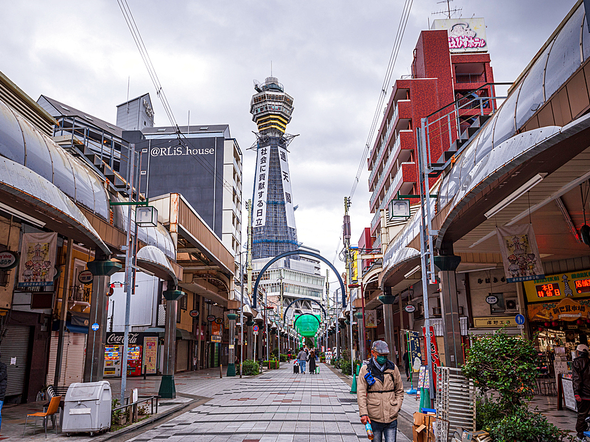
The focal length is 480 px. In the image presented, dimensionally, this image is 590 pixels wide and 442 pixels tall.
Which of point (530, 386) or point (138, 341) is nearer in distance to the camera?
point (530, 386)

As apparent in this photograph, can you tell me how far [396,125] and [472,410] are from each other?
126 feet

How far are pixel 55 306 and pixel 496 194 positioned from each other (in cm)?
1687

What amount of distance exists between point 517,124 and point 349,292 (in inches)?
1539

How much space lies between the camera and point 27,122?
35.4 ft

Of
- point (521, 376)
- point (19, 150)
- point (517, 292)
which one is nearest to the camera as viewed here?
point (521, 376)

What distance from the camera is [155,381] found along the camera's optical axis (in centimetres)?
2813

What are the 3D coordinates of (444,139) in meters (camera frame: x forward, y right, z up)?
(42.27, 13.18, 7.15)

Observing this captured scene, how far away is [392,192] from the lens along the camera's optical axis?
45.4m

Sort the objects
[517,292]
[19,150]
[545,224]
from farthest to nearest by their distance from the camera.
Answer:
1. [517,292]
2. [545,224]
3. [19,150]

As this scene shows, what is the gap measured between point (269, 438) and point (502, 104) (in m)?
8.22

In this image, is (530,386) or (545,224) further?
(545,224)

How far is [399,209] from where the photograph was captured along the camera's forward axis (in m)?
14.8

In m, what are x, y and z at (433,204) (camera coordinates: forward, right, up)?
(14.44, 4.17, 0.49)

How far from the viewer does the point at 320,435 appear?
34.9 feet

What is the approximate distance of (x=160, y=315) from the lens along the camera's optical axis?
115 feet

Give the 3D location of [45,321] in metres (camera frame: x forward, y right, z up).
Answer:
(18.21, -9.68, -3.91)

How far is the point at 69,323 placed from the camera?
19.7m

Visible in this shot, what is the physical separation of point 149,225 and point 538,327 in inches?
630

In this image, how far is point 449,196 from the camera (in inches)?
453

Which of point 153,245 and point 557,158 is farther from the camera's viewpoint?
point 153,245

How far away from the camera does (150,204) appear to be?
67.0 ft

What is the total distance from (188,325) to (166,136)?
3431 centimetres
